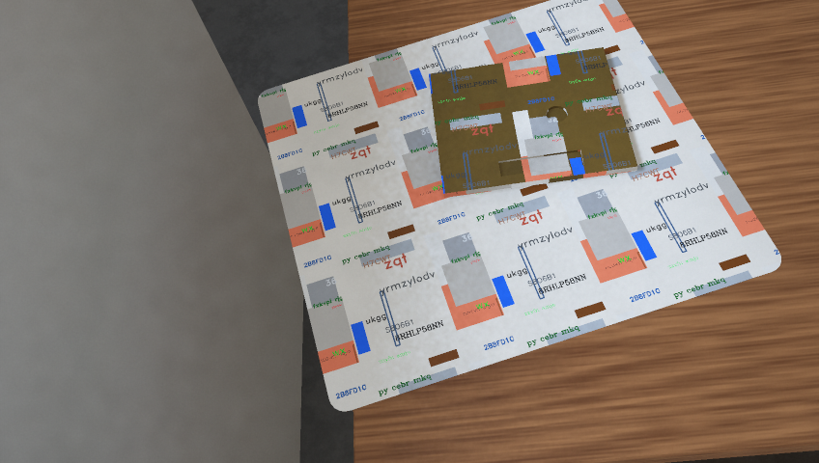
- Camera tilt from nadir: 31°
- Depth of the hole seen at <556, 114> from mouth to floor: 0.4 cm
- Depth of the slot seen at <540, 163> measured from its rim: 0.3 cm
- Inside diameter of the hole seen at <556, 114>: 2.4 cm
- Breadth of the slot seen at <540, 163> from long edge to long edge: 2.1 cm
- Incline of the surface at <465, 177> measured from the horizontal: 0°
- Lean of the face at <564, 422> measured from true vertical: 90°
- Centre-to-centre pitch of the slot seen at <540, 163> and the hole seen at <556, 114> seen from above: 7.2 cm
